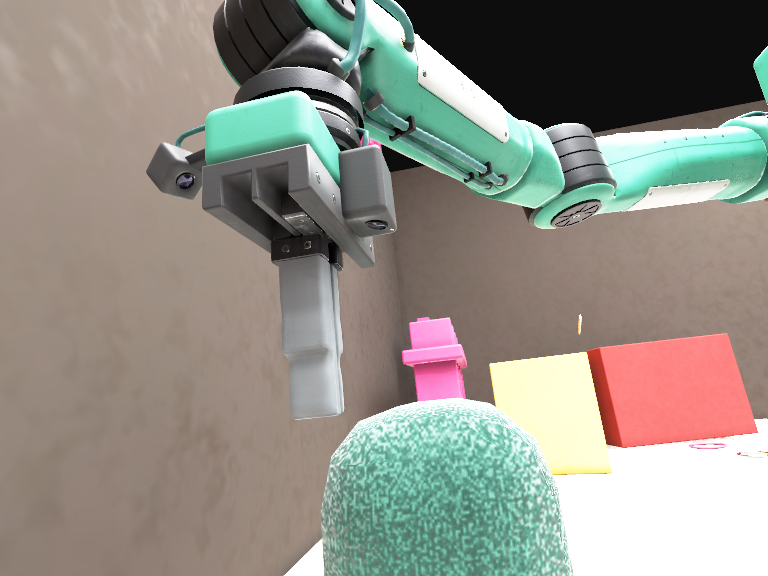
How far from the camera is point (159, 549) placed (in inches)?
22.25

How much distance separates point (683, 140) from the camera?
52.2cm

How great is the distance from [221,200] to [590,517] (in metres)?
1.199

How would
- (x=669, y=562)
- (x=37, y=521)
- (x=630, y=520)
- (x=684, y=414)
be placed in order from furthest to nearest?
(x=684, y=414) > (x=630, y=520) > (x=669, y=562) > (x=37, y=521)

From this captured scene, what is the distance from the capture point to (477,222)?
3085 millimetres

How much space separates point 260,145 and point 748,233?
3.468 metres

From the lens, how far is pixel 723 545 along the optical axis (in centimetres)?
80.8

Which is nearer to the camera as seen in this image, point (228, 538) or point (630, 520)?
point (228, 538)

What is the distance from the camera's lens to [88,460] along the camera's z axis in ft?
1.583

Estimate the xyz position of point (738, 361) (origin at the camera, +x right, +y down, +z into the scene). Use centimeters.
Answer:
(211.5, 43.8, 256.6)

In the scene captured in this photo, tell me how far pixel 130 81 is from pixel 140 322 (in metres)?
0.360

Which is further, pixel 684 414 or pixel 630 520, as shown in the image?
pixel 684 414

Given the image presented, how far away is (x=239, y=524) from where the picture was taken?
29.53 inches

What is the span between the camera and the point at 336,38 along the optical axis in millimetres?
223

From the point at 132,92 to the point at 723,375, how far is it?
2.500 meters

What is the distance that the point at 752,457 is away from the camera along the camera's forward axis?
4.933ft

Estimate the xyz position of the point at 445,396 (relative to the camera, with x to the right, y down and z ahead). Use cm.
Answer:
(22.4, 39.5, 156.6)

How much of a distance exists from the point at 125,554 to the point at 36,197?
424 mm

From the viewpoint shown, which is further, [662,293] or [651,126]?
[651,126]

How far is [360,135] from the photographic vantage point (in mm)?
250

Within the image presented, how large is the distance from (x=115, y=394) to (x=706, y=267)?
3.232 m

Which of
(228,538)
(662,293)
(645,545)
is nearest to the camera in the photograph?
(228,538)

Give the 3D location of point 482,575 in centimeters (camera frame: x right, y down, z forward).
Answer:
(7.8, 22.7, 34.0)
